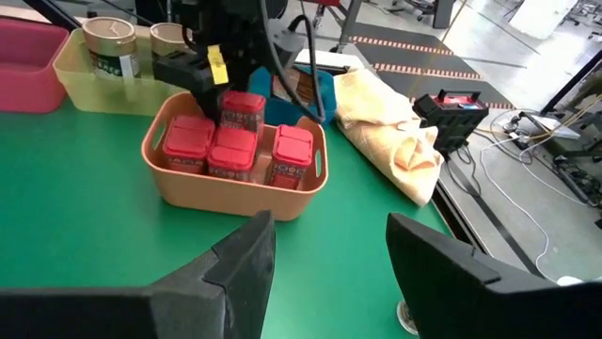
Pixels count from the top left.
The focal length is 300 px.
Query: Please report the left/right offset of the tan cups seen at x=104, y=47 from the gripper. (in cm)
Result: left 26.6 centimetres
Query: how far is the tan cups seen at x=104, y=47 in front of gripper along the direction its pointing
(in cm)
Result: roughly 31.3 centimetres
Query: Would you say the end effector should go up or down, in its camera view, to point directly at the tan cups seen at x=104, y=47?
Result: up
